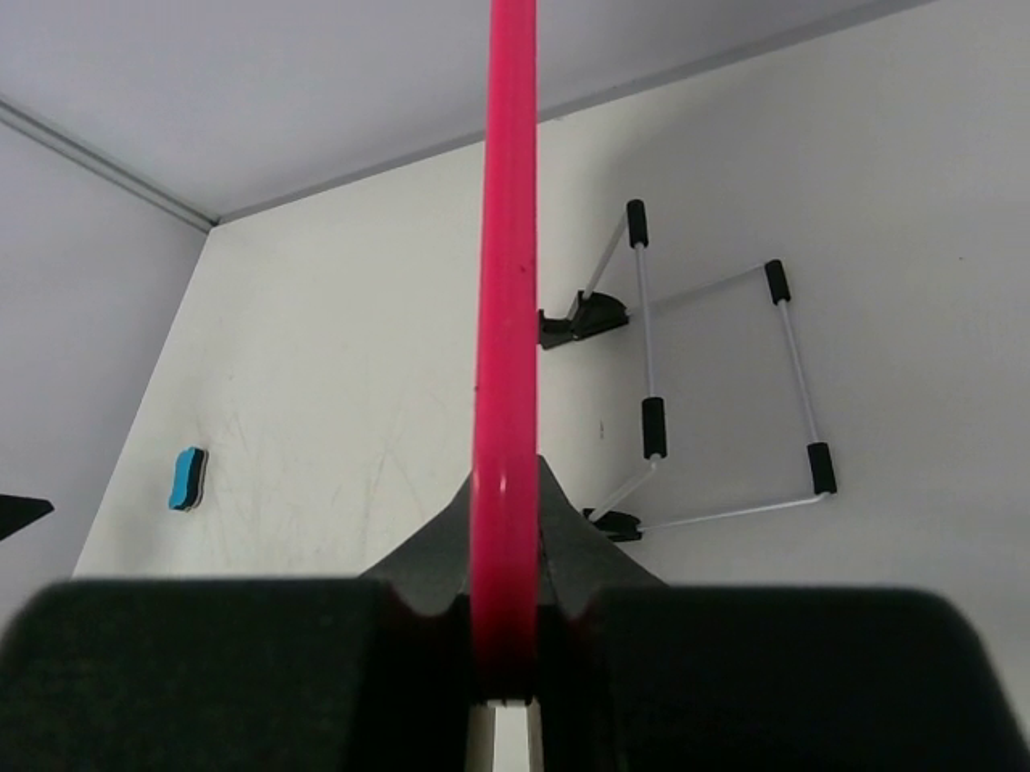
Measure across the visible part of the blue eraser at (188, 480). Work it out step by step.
Real span ≈ 7.3 cm
Opposite edges: (183, 511), (194, 447)
Span in the image = √((194 − 183)² + (511 − 447)²) = 65 px
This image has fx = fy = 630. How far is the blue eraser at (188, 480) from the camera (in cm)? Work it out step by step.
Depth = focal length × real span ÷ span in the image = 630 × 7.3 ÷ 65 = 70.8 cm
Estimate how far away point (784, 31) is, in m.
0.45
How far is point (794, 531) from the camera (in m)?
0.32
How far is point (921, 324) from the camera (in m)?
0.32
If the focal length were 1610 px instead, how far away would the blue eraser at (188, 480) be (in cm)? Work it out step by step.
Depth = focal length × real span ÷ span in the image = 1610 × 7.3 ÷ 65 = 180.8 cm
